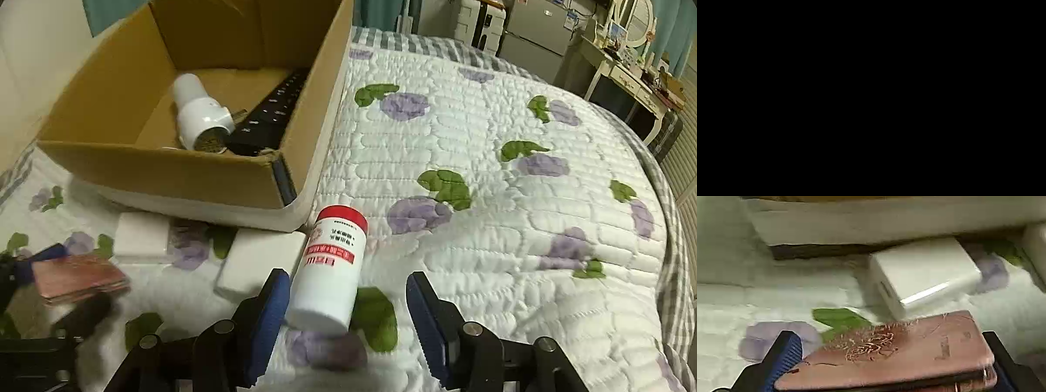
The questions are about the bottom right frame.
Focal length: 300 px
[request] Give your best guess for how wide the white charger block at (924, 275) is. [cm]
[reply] 3.6
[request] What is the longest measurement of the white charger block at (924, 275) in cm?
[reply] 5.7
